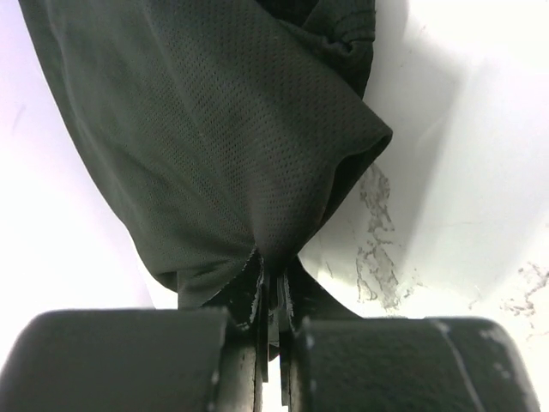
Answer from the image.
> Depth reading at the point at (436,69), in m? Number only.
0.079
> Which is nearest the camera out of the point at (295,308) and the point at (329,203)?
point at (295,308)
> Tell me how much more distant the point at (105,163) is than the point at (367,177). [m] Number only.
0.086
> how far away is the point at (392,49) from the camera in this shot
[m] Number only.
0.084
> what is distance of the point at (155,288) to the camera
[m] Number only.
0.389
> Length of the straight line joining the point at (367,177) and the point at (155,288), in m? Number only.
0.346
